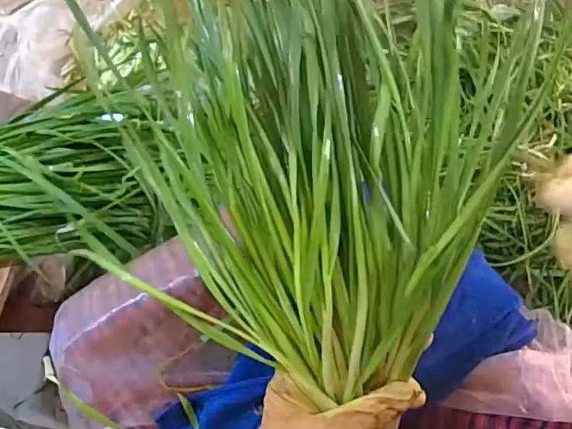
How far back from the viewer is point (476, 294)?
1.160 ft

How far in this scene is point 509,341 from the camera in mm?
337

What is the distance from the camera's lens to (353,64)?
298 millimetres

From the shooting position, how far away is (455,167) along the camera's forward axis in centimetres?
26.8

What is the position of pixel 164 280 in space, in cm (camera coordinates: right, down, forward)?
(-9.2, 5.0, 39.2)

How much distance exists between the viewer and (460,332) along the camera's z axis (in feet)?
1.108

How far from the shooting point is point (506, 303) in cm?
36.4

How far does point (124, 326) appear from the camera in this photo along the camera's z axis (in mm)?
387

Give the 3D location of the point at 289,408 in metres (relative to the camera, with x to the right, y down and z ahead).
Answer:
(0.001, 0.109, 0.284)

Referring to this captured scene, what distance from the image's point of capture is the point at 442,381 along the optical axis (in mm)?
332

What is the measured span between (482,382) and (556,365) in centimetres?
6.3

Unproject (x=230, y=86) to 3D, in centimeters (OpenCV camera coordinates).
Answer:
(-3.3, -7.6, 30.8)

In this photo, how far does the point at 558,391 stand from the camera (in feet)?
1.049
